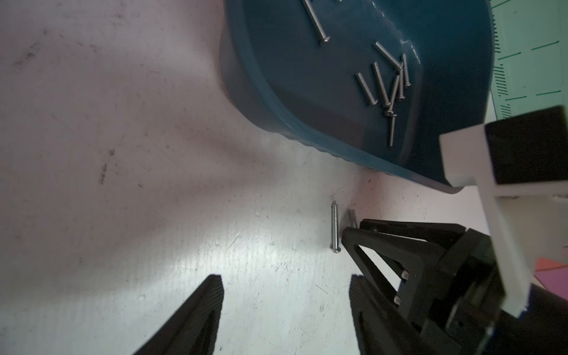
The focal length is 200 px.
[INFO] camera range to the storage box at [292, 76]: 0.152 m
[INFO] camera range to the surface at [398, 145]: 0.226 m
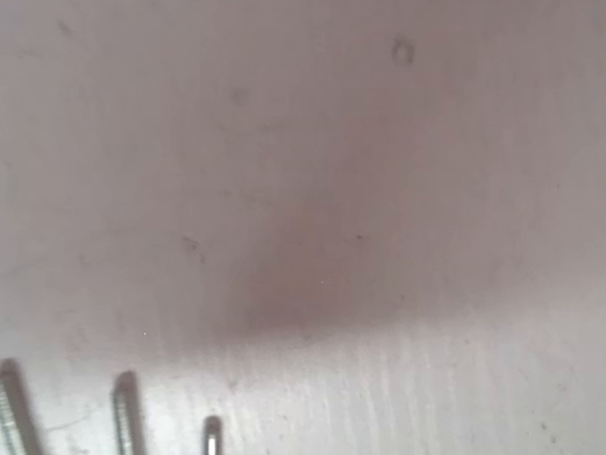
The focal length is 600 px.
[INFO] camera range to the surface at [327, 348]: 0.145 m
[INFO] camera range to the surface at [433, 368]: 0.150 m
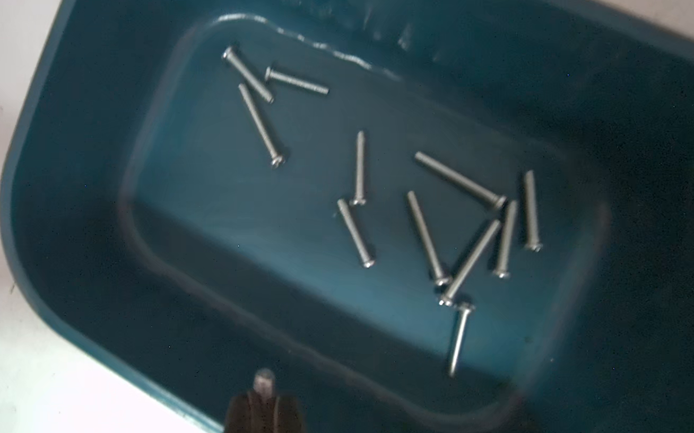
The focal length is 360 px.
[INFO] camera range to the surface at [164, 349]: 0.135 m
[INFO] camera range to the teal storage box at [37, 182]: 0.130 m
